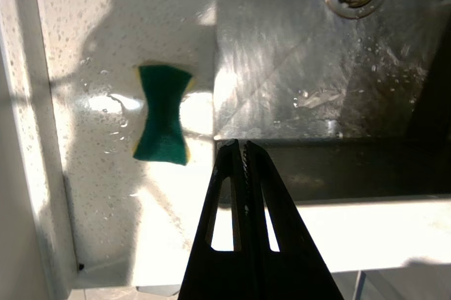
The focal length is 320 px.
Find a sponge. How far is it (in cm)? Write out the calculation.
Position in the image: (160, 148)
Opposite edges: (160, 161), (166, 64)
Size in pixels = √((166 − 160)² + (161 − 64)²) = 97 px
Physical size ≈ 10.0 cm
Distance from the camera = focal length × physical size / size in pixels = 320 × 10.0 / 97 = 33.0 cm
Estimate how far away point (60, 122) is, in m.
0.327
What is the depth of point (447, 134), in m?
0.607
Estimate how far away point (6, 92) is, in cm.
25.9
